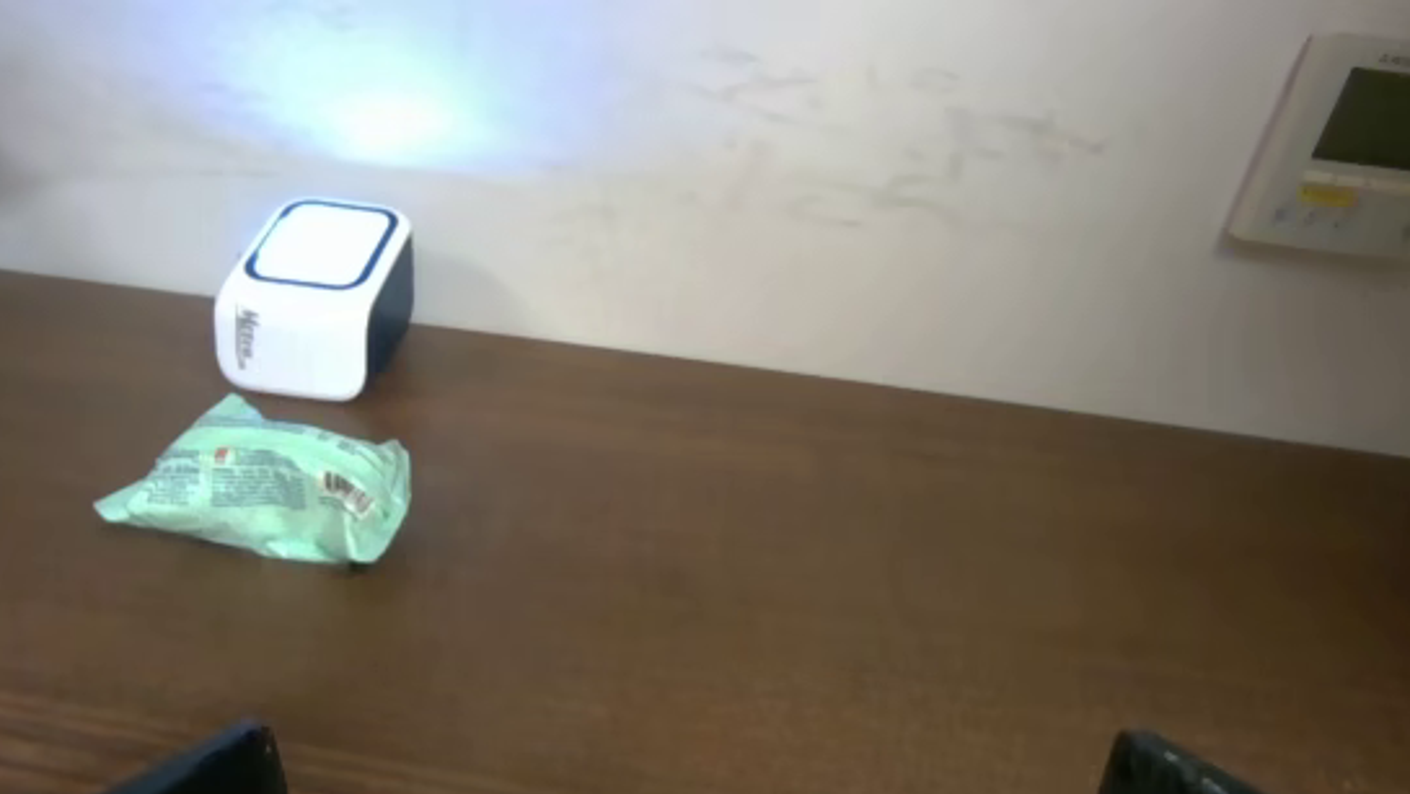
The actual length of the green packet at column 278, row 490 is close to 0.11 m.
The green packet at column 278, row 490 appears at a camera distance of 0.35 m.
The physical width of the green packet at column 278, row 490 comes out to 0.05 m.
